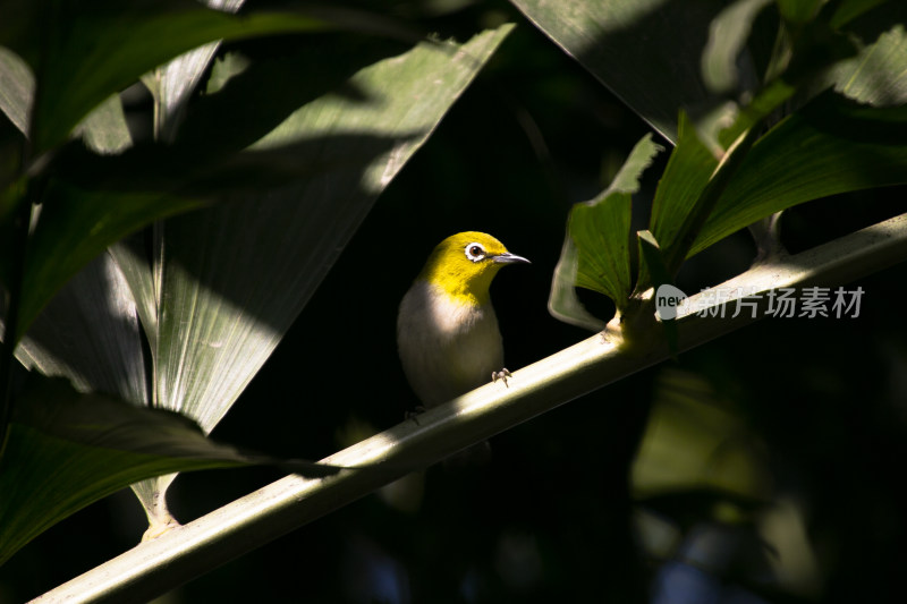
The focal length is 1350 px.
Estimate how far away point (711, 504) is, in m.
0.546
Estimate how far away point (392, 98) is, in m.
0.423
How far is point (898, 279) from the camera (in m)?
0.554
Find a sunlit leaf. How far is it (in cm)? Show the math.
Location: (286, 227)
Opposite edges: (136, 492), (503, 26)
Apparent span = √((503 - 136)² + (492 - 26)²) = 593 px
Physical span ≈ 18.5 cm
Distance = focal length · physical span / apparent span = 1350 · 18.5 / 593 = 42.1 cm
